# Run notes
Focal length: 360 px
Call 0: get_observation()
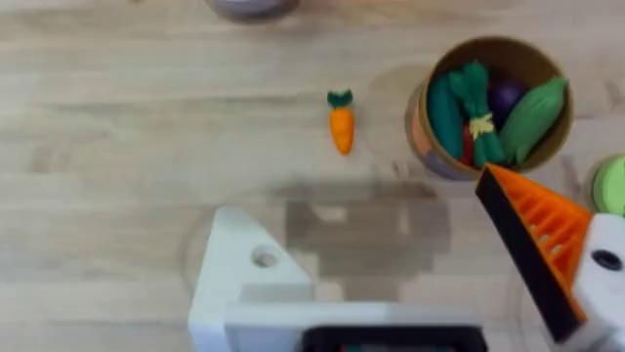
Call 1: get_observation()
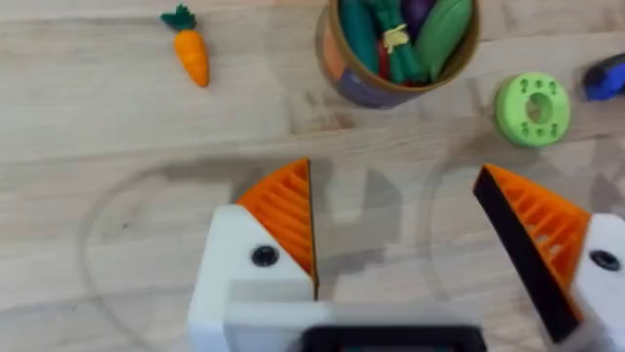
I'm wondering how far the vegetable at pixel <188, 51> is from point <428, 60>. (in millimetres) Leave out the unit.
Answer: 242
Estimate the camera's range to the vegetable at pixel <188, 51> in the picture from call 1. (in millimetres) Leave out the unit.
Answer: 370
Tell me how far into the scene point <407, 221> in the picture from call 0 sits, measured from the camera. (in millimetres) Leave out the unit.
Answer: 426
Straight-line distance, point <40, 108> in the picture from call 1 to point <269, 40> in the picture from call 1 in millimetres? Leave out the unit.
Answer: 245
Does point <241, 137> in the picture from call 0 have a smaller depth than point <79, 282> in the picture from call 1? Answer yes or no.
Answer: no
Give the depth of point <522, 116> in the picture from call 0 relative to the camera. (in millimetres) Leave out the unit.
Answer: 354
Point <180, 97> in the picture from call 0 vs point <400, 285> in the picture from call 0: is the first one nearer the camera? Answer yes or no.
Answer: no
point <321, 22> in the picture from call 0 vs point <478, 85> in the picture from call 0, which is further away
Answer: point <321, 22> in the picture from call 0
